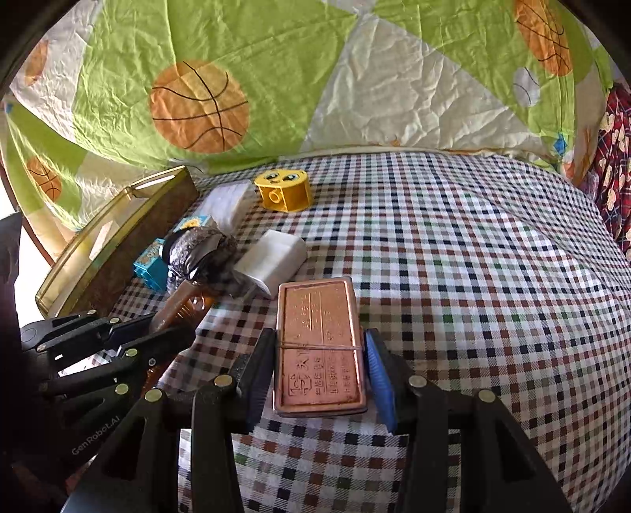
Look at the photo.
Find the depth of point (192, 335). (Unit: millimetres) 136
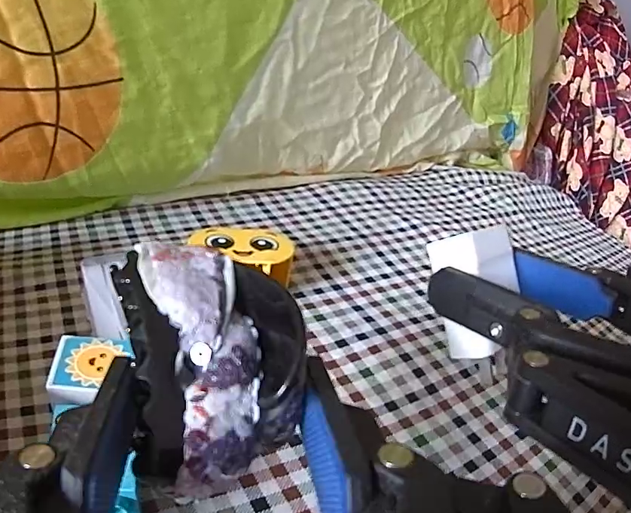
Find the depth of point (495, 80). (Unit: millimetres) 515
